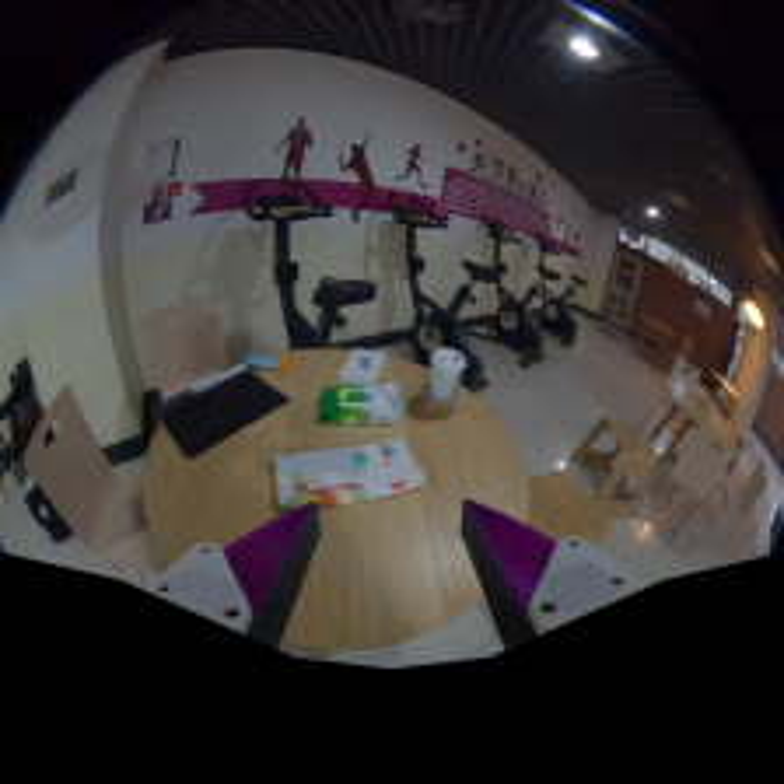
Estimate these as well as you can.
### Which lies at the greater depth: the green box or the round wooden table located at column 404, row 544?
green box

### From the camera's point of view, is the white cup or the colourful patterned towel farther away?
white cup

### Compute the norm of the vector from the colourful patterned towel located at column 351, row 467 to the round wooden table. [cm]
19.3

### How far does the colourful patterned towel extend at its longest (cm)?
27.4

